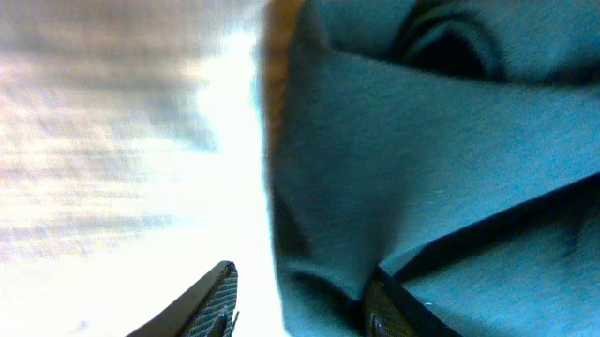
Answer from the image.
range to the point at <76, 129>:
94 mm
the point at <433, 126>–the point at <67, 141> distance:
118 mm
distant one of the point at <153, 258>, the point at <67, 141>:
the point at <153, 258>
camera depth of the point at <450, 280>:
130 mm
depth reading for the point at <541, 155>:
105 mm
